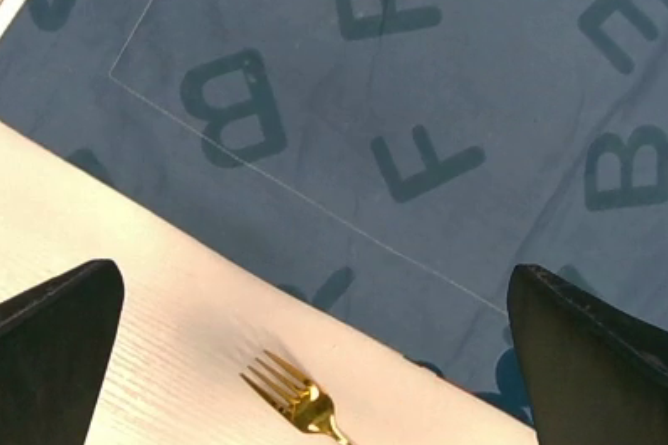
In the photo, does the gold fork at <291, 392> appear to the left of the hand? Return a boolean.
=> true
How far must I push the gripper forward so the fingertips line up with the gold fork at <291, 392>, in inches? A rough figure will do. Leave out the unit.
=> 2
